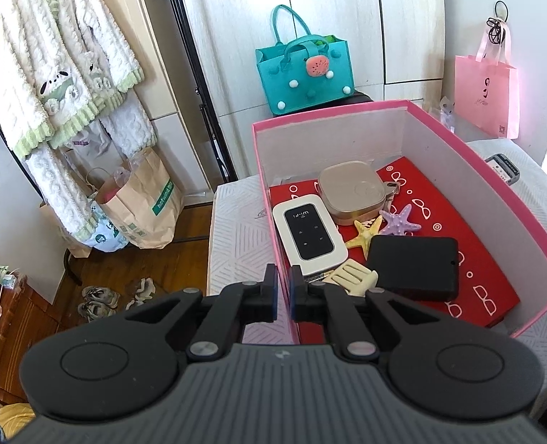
When the point at (401, 90) and the point at (399, 411) are compared by camera distance, the farther is the point at (401, 90).
When the point at (113, 216) and the point at (330, 275) are compared by camera distance, the farther is the point at (113, 216).
When the point at (287, 419) and the point at (431, 262) are compared by camera distance, the farther is the point at (431, 262).
Seen from the camera, the point at (447, 105) lies at a depth of 95.2 cm.
The distance separating the point at (431, 262) and the point at (447, 105) is roughly 113.7 cm.
